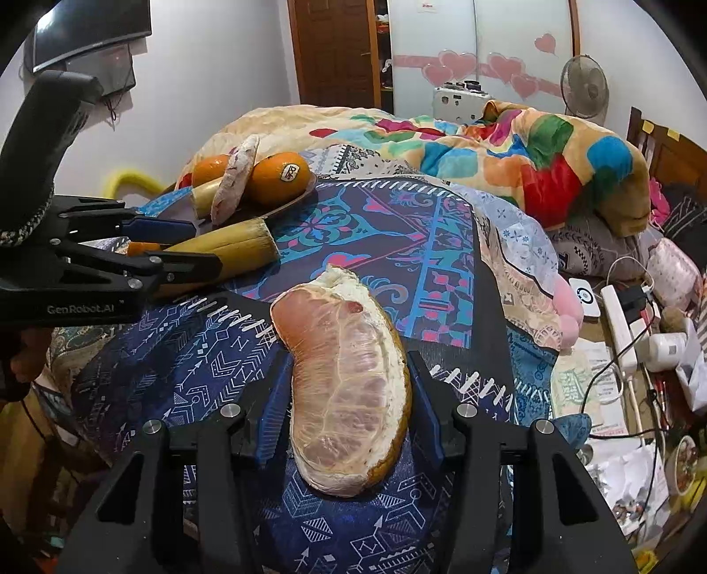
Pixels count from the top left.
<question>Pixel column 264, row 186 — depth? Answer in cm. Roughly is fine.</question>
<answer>23</answer>
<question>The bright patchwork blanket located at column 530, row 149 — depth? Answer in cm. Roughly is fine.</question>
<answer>47</answer>
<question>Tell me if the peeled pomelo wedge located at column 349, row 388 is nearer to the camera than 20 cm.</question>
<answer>Yes</answer>
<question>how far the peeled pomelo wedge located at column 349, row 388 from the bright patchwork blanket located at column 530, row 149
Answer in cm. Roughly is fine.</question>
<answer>69</answer>
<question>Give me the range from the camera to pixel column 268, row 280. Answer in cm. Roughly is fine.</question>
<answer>18</answer>
